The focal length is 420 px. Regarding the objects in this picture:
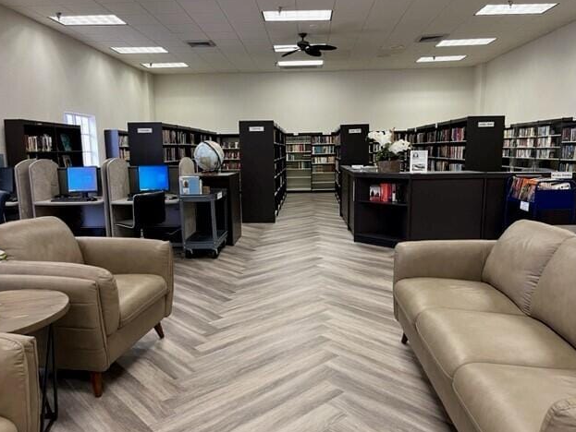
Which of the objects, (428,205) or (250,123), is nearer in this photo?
(428,205)

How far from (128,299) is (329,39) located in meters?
8.05

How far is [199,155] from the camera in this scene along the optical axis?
575cm

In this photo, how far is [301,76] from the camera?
12.8m

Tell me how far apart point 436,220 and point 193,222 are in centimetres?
325

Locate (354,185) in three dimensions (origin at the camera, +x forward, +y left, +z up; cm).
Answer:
(606, -97, 45)

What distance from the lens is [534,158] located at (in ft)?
28.8

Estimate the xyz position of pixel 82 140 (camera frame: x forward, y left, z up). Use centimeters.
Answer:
(899, 445, 163)

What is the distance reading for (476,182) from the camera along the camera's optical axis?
523 centimetres

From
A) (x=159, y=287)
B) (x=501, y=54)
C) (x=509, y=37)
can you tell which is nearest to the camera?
(x=159, y=287)

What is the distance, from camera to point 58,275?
7.36ft

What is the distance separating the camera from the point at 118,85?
34.4 ft

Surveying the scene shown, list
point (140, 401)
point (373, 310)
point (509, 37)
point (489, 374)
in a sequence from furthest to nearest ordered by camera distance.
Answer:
point (509, 37) → point (373, 310) → point (140, 401) → point (489, 374)

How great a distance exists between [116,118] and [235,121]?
12.3 feet

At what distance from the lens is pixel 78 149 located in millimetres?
7789

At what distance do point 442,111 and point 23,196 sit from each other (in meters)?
11.4

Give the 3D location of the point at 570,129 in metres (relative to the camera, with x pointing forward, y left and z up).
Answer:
(7.58, -5.16, 1.58)

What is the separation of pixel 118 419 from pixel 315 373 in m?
1.12

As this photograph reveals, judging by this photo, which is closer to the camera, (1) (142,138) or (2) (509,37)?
(1) (142,138)

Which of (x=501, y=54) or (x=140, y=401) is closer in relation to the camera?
(x=140, y=401)

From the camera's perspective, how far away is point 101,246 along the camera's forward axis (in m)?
2.92

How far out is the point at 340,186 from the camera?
29.5 feet

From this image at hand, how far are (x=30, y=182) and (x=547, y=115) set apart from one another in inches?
373
